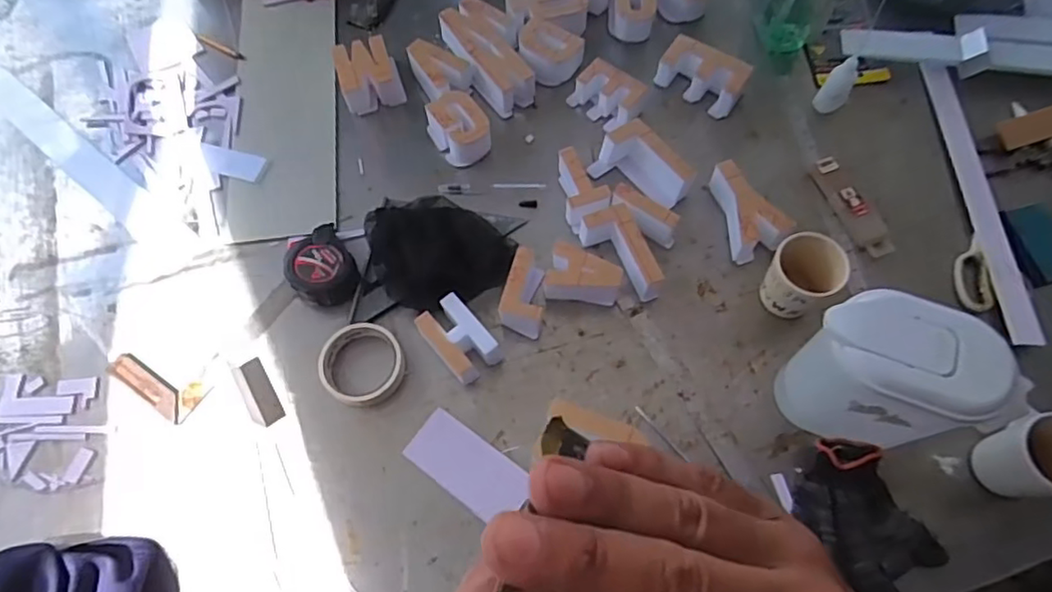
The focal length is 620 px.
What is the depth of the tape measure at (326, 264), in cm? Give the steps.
Edge pixels: (302, 238), (342, 304)
Physical size: about 9.1 cm
Size in the image = sqrt((342 - 302)^2 + (304 - 238)^2) = 77 px
Distance = focal length * physical size / size in the image = 620 * 9.1 / 77 = 73.3 cm
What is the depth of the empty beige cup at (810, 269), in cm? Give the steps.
Edge pixels: (764, 275), (850, 275)
Physical size: about 9.5 cm
Size in the image = 850 - 764 = 86 px
Distance = focal length * physical size / size in the image = 620 * 9.5 / 86 = 68.5 cm
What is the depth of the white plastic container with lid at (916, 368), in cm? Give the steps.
Edge pixels: (784, 364), (1030, 409)
Physical size: about 23.6 cm
Size in the image = sqrt((1030 - 784)^2 + (409 - 364)^2) = 250 px
Distance = focal length * physical size / size in the image = 620 * 23.6 / 250 = 58.5 cm
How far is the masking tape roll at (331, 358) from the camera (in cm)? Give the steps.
Edge pixels: (317, 364), (406, 364)
Physical size: about 9.8 cm
Size in the image = 406 - 317 = 89 px
Distance = focal length * physical size / size in the image = 620 * 9.8 / 89 = 68.3 cm
